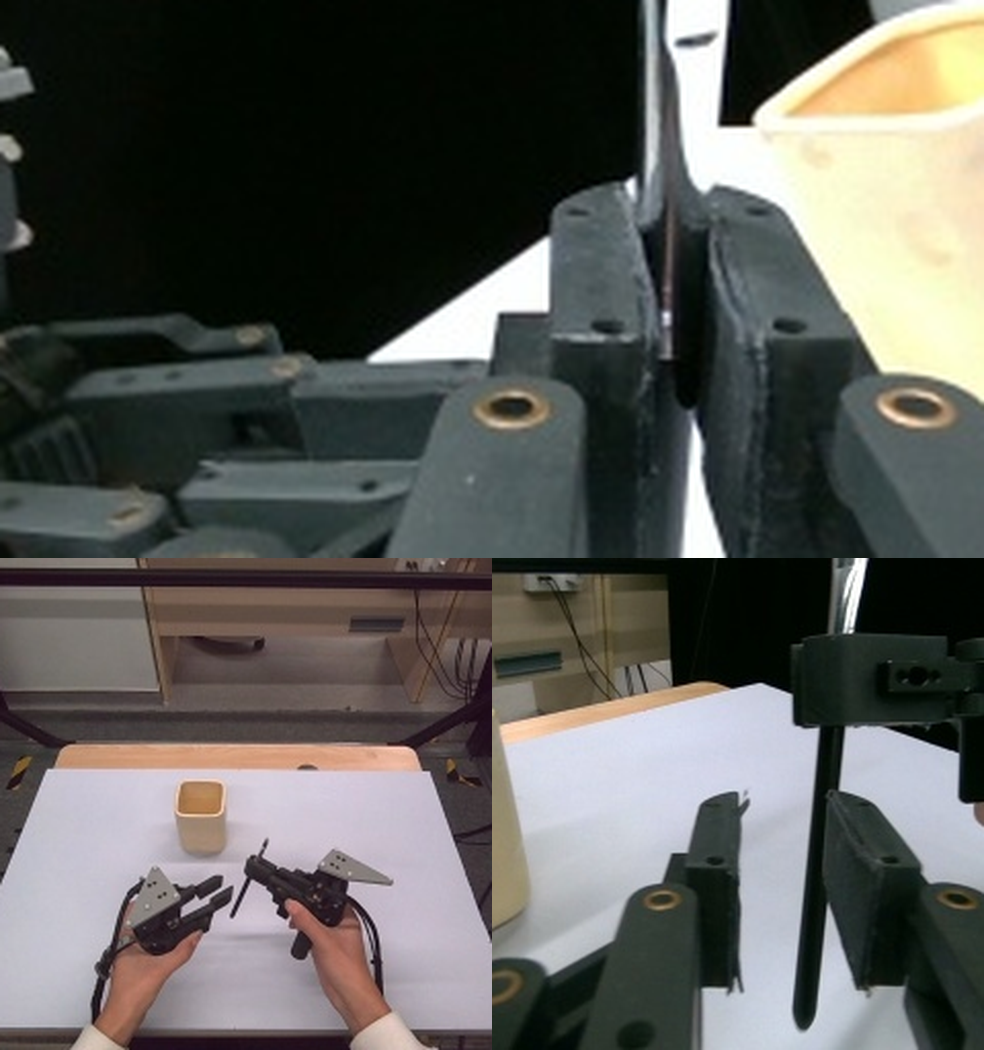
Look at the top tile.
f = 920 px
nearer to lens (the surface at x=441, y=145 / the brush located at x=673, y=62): brush located at x=673, y=62
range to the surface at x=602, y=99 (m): 1.63
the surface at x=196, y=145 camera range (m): 1.34
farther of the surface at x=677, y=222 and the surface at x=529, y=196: surface at x=529, y=196
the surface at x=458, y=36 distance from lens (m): 1.49
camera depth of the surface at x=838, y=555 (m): 0.07
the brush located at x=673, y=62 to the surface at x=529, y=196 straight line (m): 1.52
